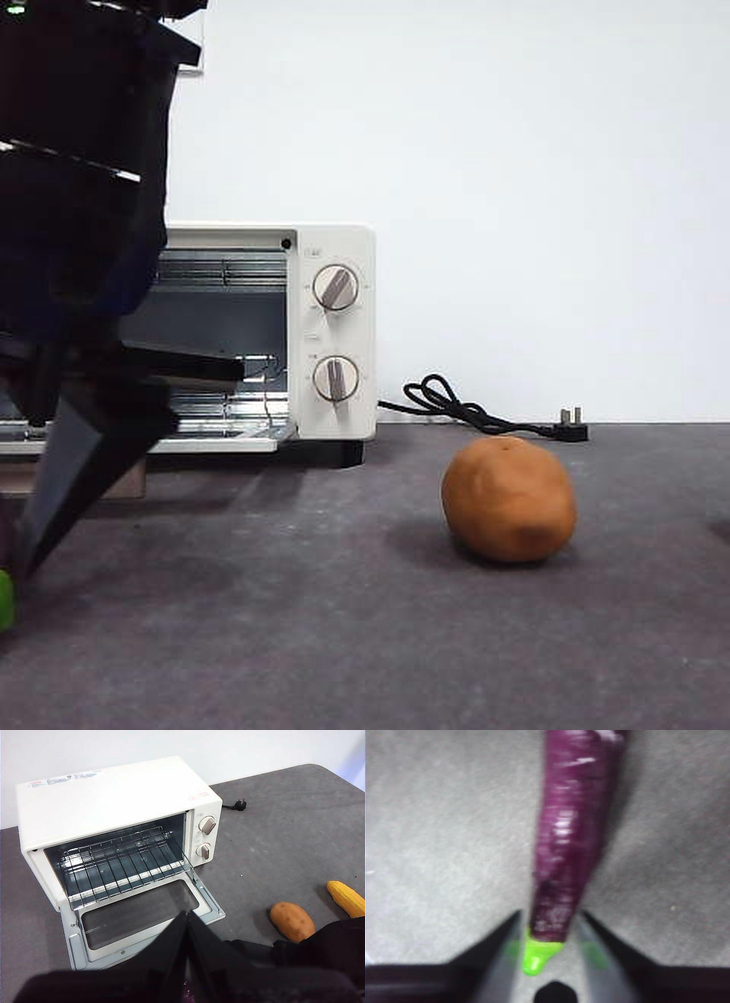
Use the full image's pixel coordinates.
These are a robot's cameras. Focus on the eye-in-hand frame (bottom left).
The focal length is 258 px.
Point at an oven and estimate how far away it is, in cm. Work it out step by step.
Position in the image: (114, 787)
Edge pixels: (37, 879), (214, 849)
Size in pixels = sqrt((214 - 37)^2 + (879 - 849)^2) = 180 px
Actual size: about 36.4 cm
Distance = focal length * actual size / size in pixels = 258 * 36.4 / 180 = 52.2 cm
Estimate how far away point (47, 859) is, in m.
0.427
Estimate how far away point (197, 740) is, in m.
0.808
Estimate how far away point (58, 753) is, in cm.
66.9
